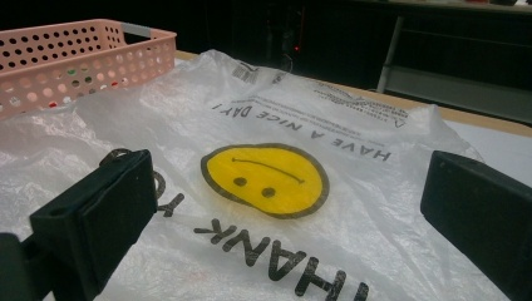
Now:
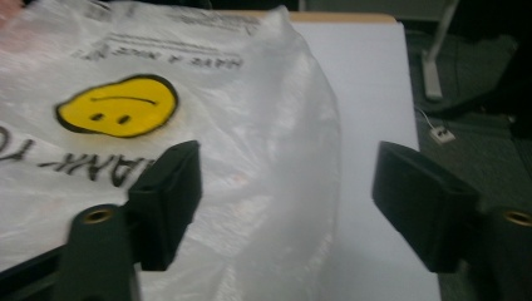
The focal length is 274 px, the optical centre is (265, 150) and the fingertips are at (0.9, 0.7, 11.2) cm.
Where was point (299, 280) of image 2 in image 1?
out of view
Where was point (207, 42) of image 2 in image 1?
[352, 125]
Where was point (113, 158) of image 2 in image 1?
[269, 243]
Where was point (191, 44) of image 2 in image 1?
[335, 124]
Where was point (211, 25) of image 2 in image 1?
[358, 109]
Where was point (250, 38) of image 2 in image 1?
[397, 130]
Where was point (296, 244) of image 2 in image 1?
out of view
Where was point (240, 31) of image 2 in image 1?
[387, 122]
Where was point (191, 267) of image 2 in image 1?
out of view
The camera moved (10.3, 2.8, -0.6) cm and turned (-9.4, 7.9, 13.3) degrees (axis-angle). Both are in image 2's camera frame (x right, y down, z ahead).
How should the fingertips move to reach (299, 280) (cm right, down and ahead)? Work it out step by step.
Match in image 1: out of view, so can't triangulate
Depth by eye ~ 14.3 cm
Right of the camera = (x - centre x) * depth / focal length = (299 - 265) * 14.3 / 274 = 1.8 cm
Down from the camera = (y - centre y) * depth / focal length = (280 - 150) * 14.3 / 274 = 6.8 cm
From the fingertips = (right, down, depth) - fingertips = (1.8, 6.8, 14.3) - (0.9, 0.7, 11.2) = (0.9, 6.1, 3.1) cm
Between the fingers? no
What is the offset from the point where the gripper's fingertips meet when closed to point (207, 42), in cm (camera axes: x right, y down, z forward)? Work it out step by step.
Match in image 1: (352, 125)
Lens distortion: small
Without the rotation = (352, 125) rotated by (9.4, -7.9, -13.3) degrees = (301, 65)
Parallax in x = 301 - 207 = 94 px
Pixels from centre = 301 - 265 = 36 px
Depth = (focal length * move right - pixels from centre * move ahead) / parallax = (274 * 10.3 - 36 * (-0.6)) / 94 = (2822.2 - (-21.6)) / 94 = 2843.8 / 94 = 30.3 cm
Right of the camera = (x - centre x) * depth / focal length = (207 - 265) * 30.3 / 274 = -6.4 cm
Down from the camera = (y - centre y) * depth / focal length = (42 - 150) * 30.3 / 274 = -11.9 cm
From the fingertips = (right, down, depth) - fingertips = (-6.4, -11.9, 30.3) - (0.9, 0.7, 11.2) = (-7.3, -12.6, 19.1) cm
Between the fingers? no
